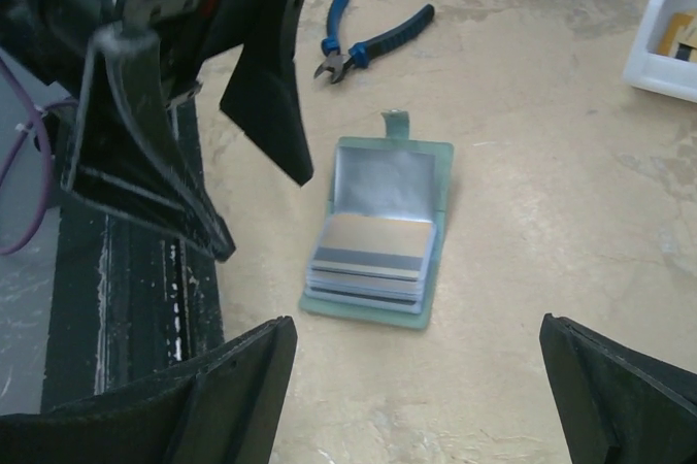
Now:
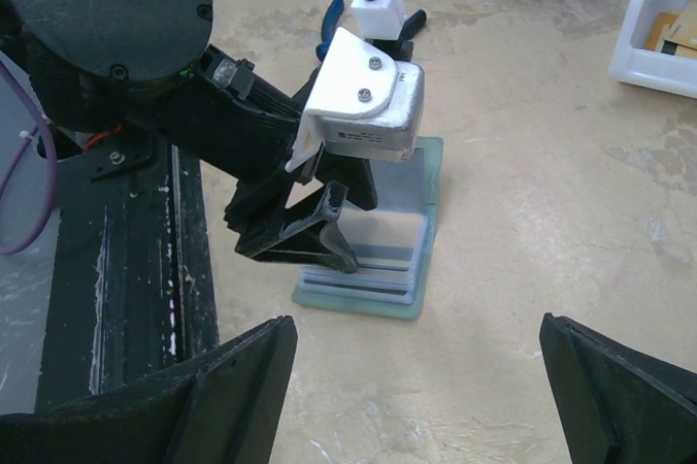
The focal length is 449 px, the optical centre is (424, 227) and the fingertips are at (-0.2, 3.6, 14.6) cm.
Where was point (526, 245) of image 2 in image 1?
[535, 255]
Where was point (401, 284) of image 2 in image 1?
[410, 294]
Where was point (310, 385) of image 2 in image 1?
[318, 394]
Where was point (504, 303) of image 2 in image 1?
[513, 314]
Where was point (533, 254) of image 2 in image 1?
[542, 264]
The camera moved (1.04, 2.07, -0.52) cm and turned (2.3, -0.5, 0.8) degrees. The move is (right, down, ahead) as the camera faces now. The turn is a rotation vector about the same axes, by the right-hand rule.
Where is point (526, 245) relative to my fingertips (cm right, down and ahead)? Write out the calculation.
Same point in image 1: (535, 255)
Lens distortion: small
With the camera's turn undone = (535, 255) rotated by (-2.3, 0.5, -0.8) degrees = (540, 272)
Disparity in y = 272 - 245 = 27 px
Pixels from centre = 272 - 227 = 45 px
Depth = (focal length * move down - pixels from centre * move ahead) / disparity = (449 * 2.07 - 45 * (-0.52)) / 27 = (929.43 - (-23.4)) / 27 = 952.83 / 27 = 35.3 cm
Right of the camera = (x - centre x) * depth / focal length = (526 - 424) * 35.3 / 449 = 8.0 cm
Down from the camera = (y - centre y) * depth / focal length = (245 - 227) * 35.3 / 449 = 1.4 cm
Offset = (right, down, depth) - fingertips = (8.0, 1.4, 35.3) - (-0.2, 3.6, 14.6) = (8.2, -2.2, 20.7) cm
Between the fingers? no
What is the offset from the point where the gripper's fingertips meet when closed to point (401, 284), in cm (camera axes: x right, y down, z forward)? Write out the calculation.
Same point in image 1: (410, 294)
Lens distortion: small
With the camera's turn undone = (410, 294) rotated by (-2.3, 0.5, -0.8) degrees = (415, 313)
Disparity in y = 313 - 284 = 29 px
Pixels from centre = 313 - 227 = 86 px
Depth = (focal length * move down - pixels from centre * move ahead) / disparity = (449 * 2.07 - 86 * (-0.52)) / 29 = (929.43 - (-44.72)) / 29 = 974.15 / 29 = 33.6 cm
Right of the camera = (x - centre x) * depth / focal length = (401 - 424) * 33.6 / 449 = -1.7 cm
Down from the camera = (y - centre y) * depth / focal length = (284 - 227) * 33.6 / 449 = 4.3 cm
Offset = (right, down, depth) - fingertips = (-1.7, 4.3, 33.6) - (-0.2, 3.6, 14.6) = (-1.5, 0.7, 19.0) cm
Between the fingers? no
